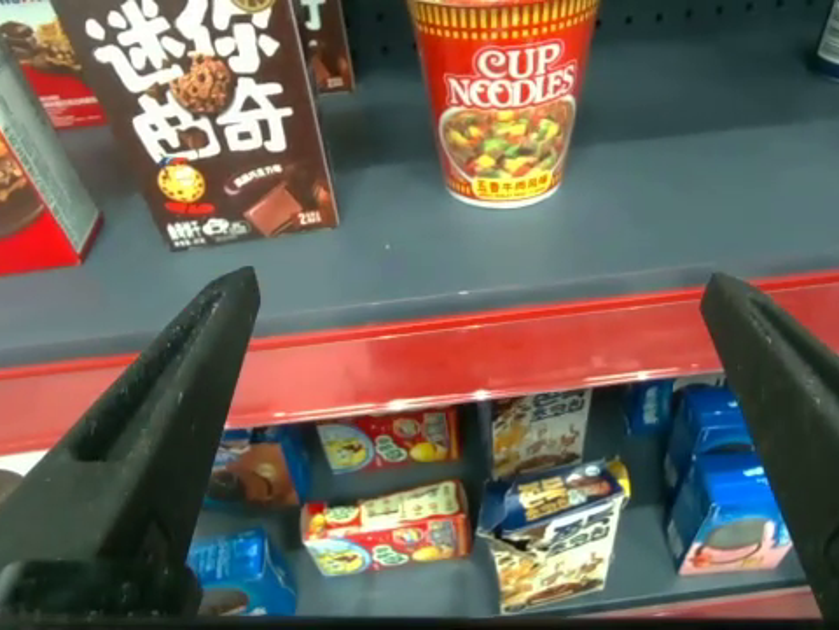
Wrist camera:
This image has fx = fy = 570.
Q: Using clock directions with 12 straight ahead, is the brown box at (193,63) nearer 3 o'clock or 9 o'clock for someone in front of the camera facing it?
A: 3 o'clock
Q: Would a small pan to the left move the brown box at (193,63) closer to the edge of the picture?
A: no
